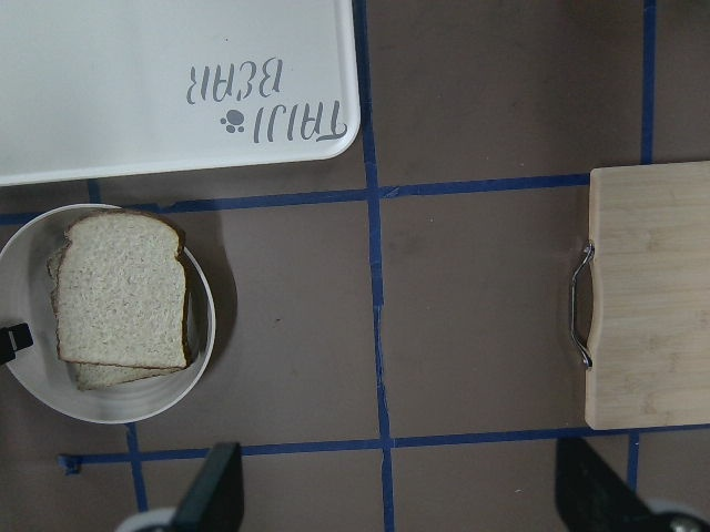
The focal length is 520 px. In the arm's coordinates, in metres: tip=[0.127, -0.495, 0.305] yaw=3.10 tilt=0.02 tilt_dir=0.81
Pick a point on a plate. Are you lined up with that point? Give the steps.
Plate: at (38, 368)
Where the gripper would land: (375, 287)
Error right in the image ~ -0.307 m
Error up in the image ~ -0.066 m
Image right, in the arm's axes = (cos(yaw), sin(yaw)) = (cos(3.10), sin(3.10)) = (-0.999, 0.042)
Image up, in the arm's axes = (-sin(yaw), cos(yaw)) = (-0.042, -0.999)
Move = error right * image right + error up * image up = -0.307 * (-0.999, 0.042) + (-0.066) * (-0.042, -0.999) = (0.309, 0.053) m
Goal = tip + move = (0.127, -0.495) + (0.309, 0.053) = (0.436, -0.442) m
Length of the move = sqrt(0.309**2 + 0.053**2) = 0.314 m
Lined up (within 0.02 m)? 0.314 >= 0.02, so no
